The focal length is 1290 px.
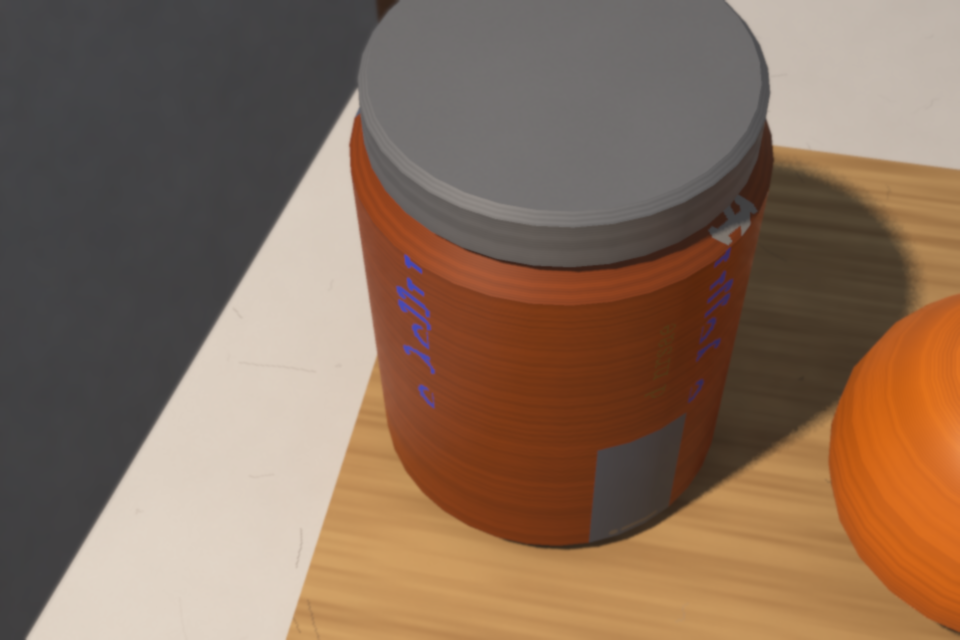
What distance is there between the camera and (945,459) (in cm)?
26.2

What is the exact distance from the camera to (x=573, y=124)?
0.789 feet

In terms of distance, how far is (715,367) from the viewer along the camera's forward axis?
0.937ft

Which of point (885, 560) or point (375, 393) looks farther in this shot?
point (375, 393)

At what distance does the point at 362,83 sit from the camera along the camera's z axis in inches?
9.85

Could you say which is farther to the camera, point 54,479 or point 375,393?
point 54,479

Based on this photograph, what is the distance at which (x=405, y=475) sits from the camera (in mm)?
336

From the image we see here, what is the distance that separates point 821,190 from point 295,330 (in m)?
0.17

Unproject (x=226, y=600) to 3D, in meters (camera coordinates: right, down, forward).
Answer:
(-0.062, 0.069, 0.316)

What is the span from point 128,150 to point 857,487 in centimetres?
45.0

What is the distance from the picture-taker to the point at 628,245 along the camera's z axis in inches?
9.22

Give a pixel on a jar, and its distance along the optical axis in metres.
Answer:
[558,248], 0.233 metres

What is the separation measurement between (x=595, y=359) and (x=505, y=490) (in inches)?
2.23

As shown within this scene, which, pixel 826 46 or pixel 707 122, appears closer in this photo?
pixel 707 122

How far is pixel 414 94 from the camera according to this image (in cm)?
24.7

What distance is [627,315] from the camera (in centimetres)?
24.5

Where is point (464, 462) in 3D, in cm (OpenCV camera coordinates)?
(-0.4, 3.3, 29.6)

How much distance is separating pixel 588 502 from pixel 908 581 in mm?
72
